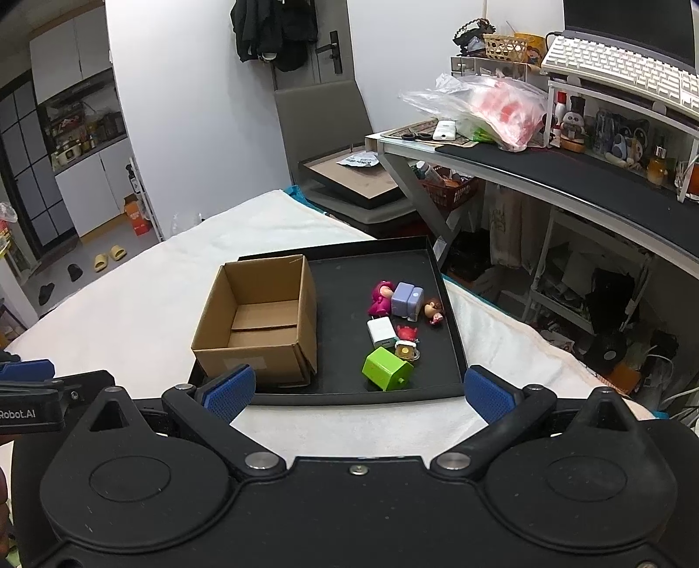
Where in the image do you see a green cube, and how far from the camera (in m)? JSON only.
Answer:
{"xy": [387, 368], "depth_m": 0.417}

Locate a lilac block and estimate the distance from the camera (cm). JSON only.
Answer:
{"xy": [403, 299], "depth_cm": 52.0}

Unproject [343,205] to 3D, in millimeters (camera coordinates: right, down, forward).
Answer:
(-48, -251, 959)

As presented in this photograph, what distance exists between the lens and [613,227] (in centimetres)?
34.4

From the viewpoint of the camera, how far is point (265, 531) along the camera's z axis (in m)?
0.04

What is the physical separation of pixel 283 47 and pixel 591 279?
1599 millimetres

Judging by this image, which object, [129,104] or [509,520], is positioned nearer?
[509,520]

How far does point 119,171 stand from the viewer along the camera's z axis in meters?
2.13

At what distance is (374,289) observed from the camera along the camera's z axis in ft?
1.87

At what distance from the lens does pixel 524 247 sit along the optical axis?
79.1cm

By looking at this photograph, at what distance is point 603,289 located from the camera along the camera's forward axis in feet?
2.25

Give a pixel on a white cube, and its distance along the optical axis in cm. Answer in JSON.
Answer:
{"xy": [381, 331], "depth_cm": 50.2}

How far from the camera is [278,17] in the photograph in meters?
1.10

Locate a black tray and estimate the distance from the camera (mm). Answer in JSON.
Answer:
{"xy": [452, 323], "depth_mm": 499}

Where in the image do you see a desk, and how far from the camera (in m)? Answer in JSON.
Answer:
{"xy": [568, 174], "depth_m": 0.435}

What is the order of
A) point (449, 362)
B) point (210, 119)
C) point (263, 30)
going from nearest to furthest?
point (449, 362), point (263, 30), point (210, 119)

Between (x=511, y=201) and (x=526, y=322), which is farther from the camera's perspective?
(x=526, y=322)

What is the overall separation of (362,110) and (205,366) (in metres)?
1.19

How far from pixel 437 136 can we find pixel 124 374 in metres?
0.76

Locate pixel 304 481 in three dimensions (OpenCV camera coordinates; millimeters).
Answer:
(-10, 35, 51)

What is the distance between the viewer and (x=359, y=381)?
0.46m

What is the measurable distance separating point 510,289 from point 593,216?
2.549 feet
